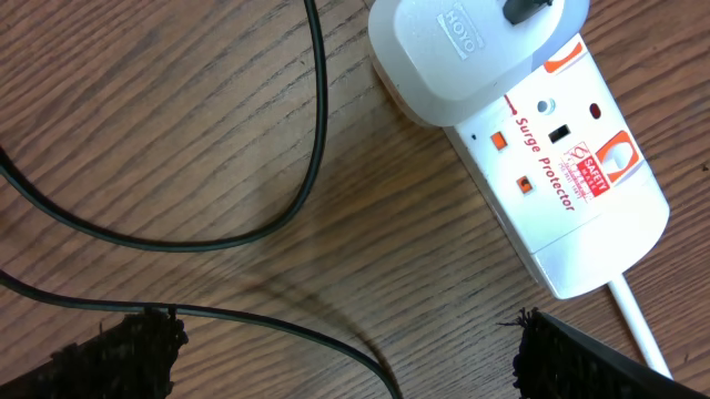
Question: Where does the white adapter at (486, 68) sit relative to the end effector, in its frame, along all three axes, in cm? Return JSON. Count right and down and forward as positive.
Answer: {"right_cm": 4.2, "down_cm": -6.2, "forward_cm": 4.7}

